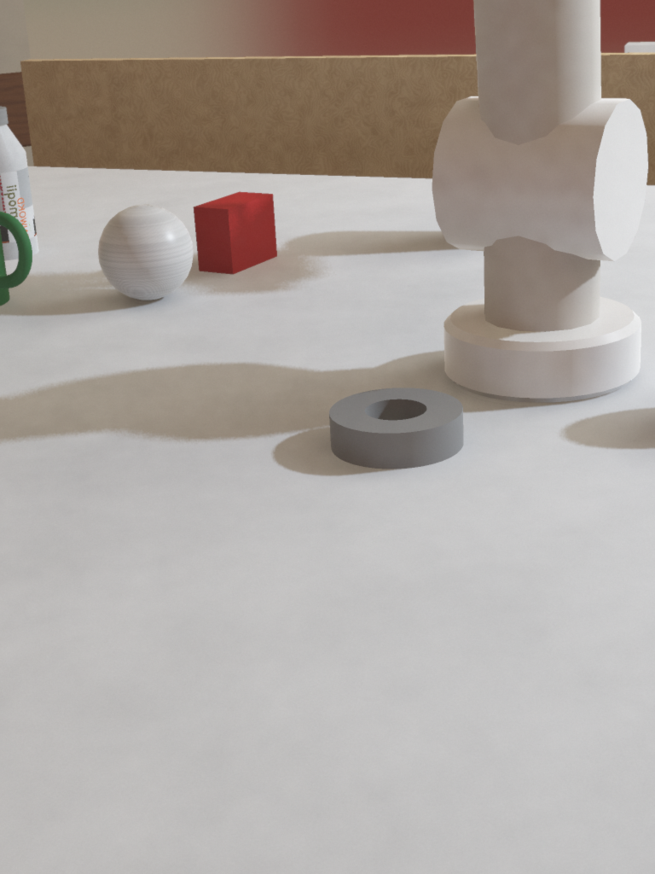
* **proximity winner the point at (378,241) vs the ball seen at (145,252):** The ball seen at (145,252)
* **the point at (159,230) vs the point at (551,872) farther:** The point at (159,230)
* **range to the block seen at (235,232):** 106.5 centimeters
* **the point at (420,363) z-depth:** 83.2 centimeters
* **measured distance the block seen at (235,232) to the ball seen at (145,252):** 11.7 centimeters
